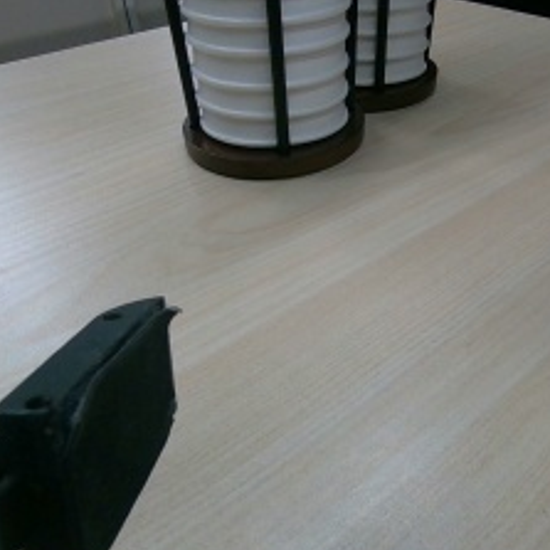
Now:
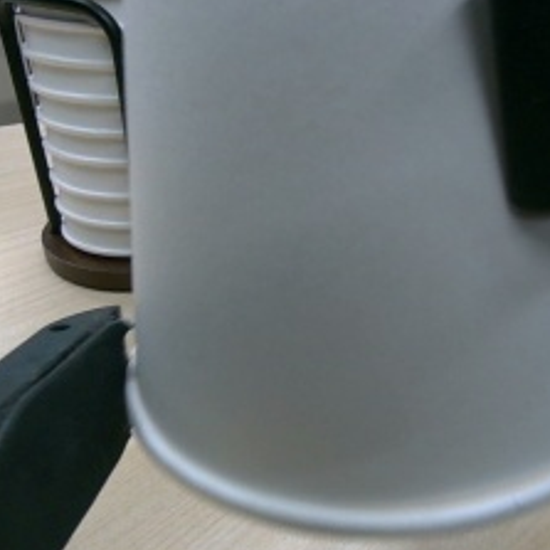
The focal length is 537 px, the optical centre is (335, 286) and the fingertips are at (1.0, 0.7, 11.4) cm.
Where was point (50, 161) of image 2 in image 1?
[191, 55]
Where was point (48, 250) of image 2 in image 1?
[189, 143]
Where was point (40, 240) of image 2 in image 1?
[181, 134]
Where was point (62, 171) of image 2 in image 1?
[203, 63]
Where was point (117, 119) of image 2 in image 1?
[262, 7]
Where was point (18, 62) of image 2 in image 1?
out of view
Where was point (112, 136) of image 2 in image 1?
[257, 26]
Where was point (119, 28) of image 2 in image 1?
out of view
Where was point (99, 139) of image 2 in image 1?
[244, 29]
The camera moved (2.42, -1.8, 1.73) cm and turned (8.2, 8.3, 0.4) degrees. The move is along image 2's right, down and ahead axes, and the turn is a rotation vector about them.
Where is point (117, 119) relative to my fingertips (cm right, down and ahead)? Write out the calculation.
Same point in image 1: (262, 7)
Lens distortion: small
With the camera's turn undone = (262, 7) rotated by (-8.2, -8.3, -0.4) degrees = (186, 93)
Shift in x = 186 − 117 = 69 px
Pixels from centre = 186 − 335 = -149 px
Depth = (focal length × move right − pixels from centre × move ahead) ÷ shift = (537 × 2.42 − (-149) × 1.73) ÷ 69 = (1299.54 − (-257.77)) ÷ 69 = 1557.31 ÷ 69 = 22.6 cm
Right of the camera = (x − centre x) × depth ÷ focal length = (117 − 335) × 22.6 ÷ 537 = -9.2 cm
Down from the camera = (y − centre y) × depth ÷ focal length = (119 − 286) × 22.6 ÷ 537 = -7.0 cm
From the fingertips = (right, down, depth) − fingertips = (-9.2, -7.0, 22.6) − (1.0, 0.7, 11.4) = (-10.2, -7.7, 11.2) cm
Between the fingers? no
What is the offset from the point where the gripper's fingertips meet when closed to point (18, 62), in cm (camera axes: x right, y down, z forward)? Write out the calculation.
Same point in image 1: out of view, so can't triangulate
Estimated depth ≈ 24.0 cm
Right of the camera ≈ -14.3 cm
Down from the camera ≈ -10.1 cm
From the fingertips = (right, down, depth) − fingertips = (-14.3, -10.1, 24.0) − (1.0, 0.7, 11.4) = (-15.3, -10.8, 12.6) cm
Between the fingers? no
